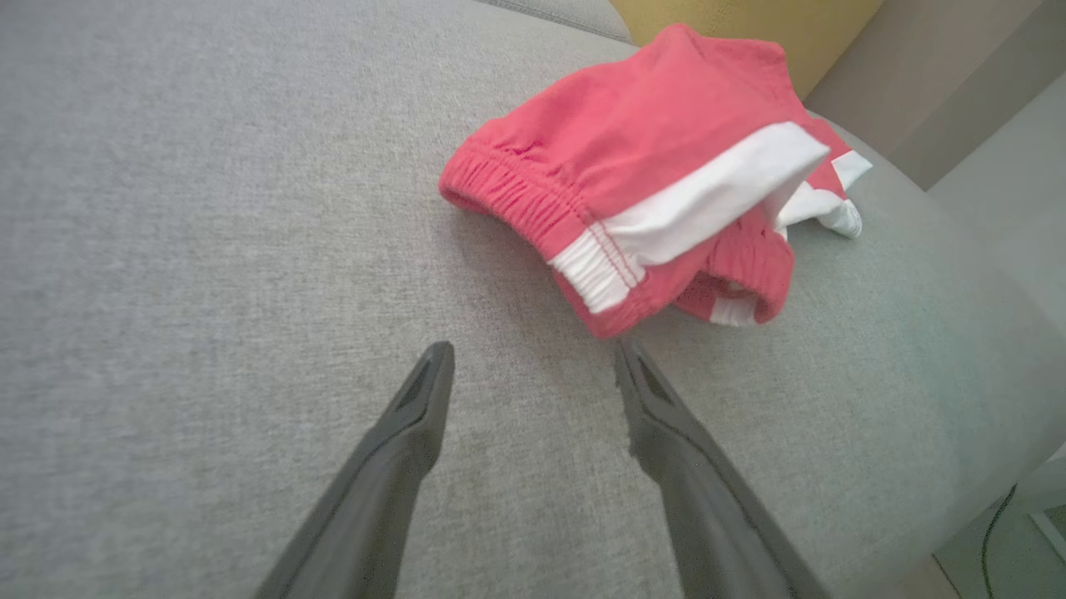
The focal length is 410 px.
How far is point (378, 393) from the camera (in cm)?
11.4
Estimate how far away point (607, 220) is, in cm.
11.1
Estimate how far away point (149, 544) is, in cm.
8.2
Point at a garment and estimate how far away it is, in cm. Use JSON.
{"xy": [658, 150], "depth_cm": 11.3}
